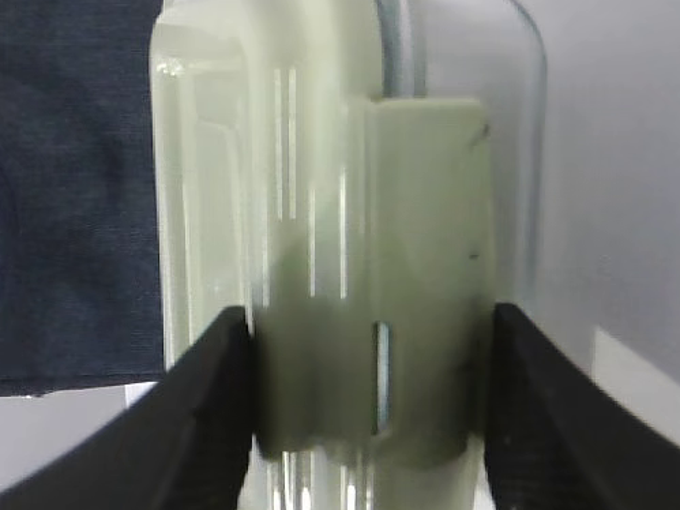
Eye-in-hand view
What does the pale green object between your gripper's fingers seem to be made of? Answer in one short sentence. It seems to be made of smooth, slightly shiny plastic.
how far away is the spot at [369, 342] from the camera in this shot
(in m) Approx. 0.099 m.
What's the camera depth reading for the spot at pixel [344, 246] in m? Approx. 0.096 m.
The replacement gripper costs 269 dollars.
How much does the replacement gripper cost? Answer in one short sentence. It costs 269 dollars.
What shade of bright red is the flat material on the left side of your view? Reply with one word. Navy
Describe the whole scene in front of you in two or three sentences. A smooth, pale green object fills the middle of the view, with part of it between the two dark gripper fingers at the bottom. A dark fabric-like material lies on the left, and the surface on the right is light grey. Something clear with a rounded edge shows behind the green object.
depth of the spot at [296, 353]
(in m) Approx. 0.105 m.
